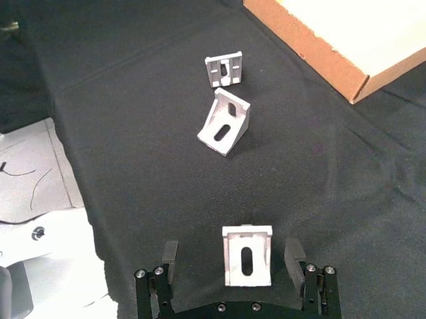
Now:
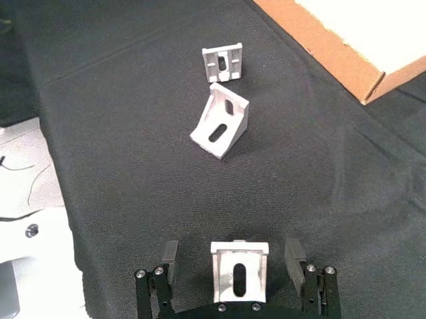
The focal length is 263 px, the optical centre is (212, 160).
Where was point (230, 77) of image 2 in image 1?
[231, 82]
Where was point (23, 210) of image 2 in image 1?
[27, 214]
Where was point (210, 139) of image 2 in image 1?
[215, 139]
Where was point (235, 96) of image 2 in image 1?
[238, 100]
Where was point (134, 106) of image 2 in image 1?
[144, 110]
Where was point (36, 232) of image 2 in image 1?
[43, 234]
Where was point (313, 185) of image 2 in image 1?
[308, 177]
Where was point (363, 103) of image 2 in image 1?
[351, 102]
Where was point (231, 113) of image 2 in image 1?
[234, 115]
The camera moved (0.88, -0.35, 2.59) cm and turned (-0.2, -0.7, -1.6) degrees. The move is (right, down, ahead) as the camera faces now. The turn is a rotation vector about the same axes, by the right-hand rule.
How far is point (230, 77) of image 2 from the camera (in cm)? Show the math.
Same point in image 1: (231, 82)
Lens distortion: small
Corrected for the turn = (231, 82) rotated by (0.2, 0.7, 1.6) degrees = (236, 82)
Parallax in x = 236 - 230 = 6 px, too small to triangulate
Depth ≈ 25.9 cm
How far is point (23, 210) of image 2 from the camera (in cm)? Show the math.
Same point in image 1: (27, 214)
Lens distortion: small
Corrected for the turn = (27, 214) rotated by (0.2, 0.7, 1.6) degrees = (30, 207)
Parallax in x = 30 - 23 = 7 px, too small to triangulate
Depth ≈ 109.7 cm
